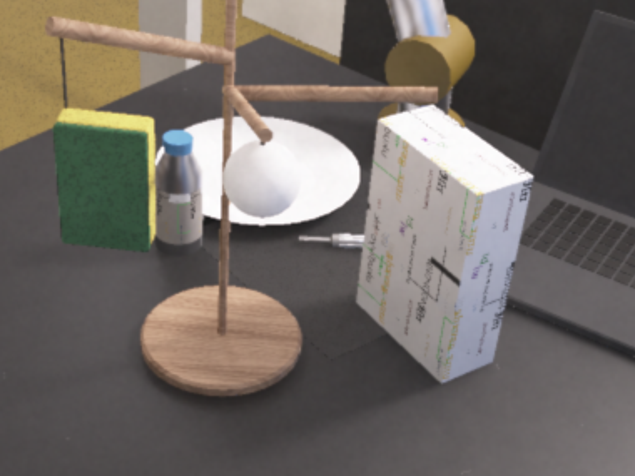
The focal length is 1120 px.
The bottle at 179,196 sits 114.3 centimeters from the camera.
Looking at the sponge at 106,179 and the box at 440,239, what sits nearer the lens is the sponge.
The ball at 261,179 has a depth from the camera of 79.0 centimeters.
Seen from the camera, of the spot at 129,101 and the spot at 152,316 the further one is the spot at 129,101.
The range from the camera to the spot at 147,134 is 83.3 centimeters.
